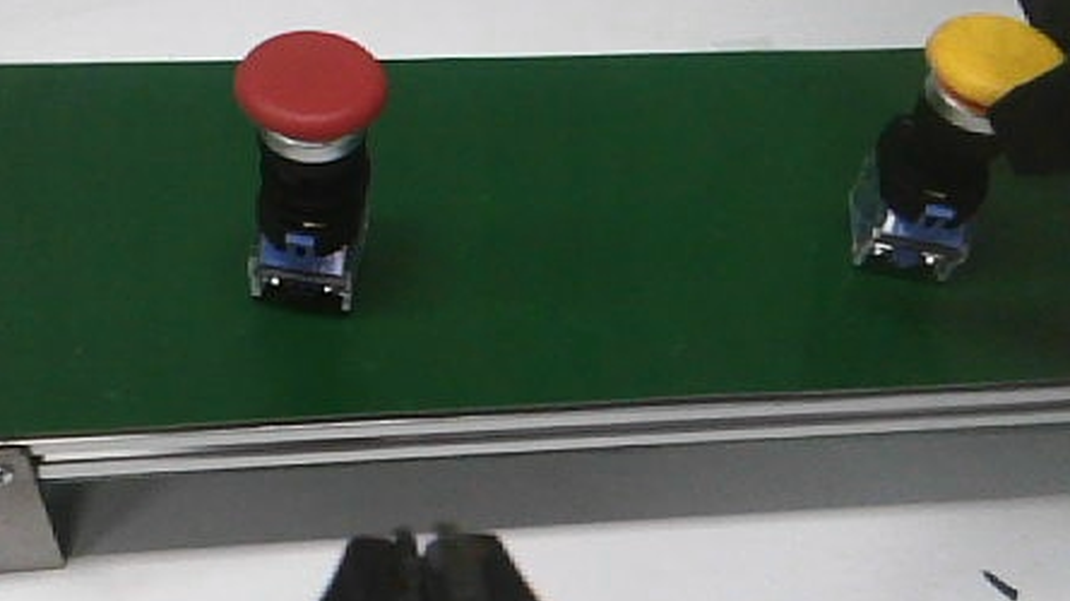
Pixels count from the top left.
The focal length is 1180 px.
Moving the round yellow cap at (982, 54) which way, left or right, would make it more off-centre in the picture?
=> right
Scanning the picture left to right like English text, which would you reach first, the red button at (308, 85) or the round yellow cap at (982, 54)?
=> the red button
